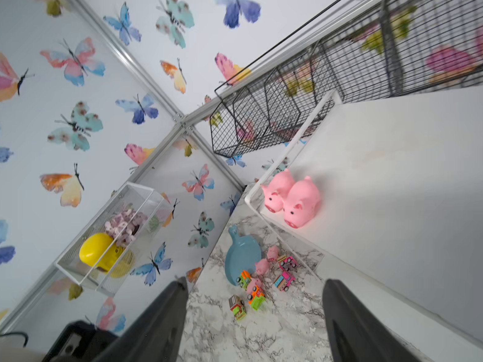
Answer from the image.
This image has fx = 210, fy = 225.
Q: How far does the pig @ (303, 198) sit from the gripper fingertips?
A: 12.1 cm
